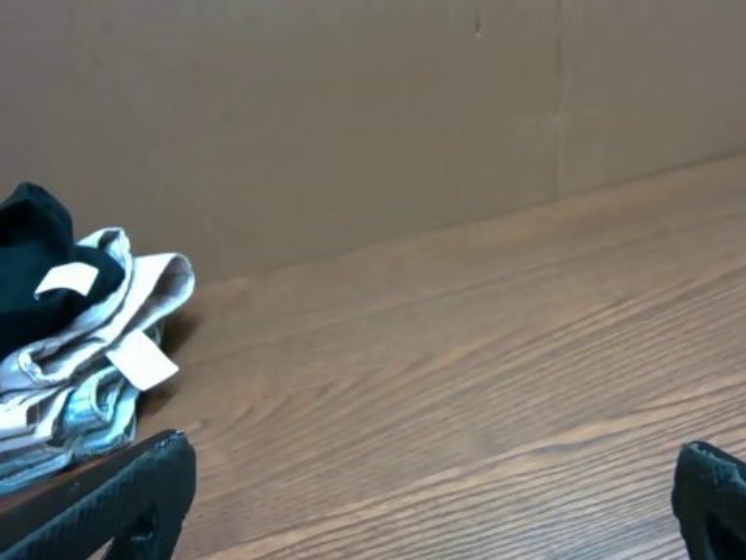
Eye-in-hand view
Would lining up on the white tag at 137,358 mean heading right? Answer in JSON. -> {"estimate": false}
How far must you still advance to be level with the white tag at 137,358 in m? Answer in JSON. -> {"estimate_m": 0.257}
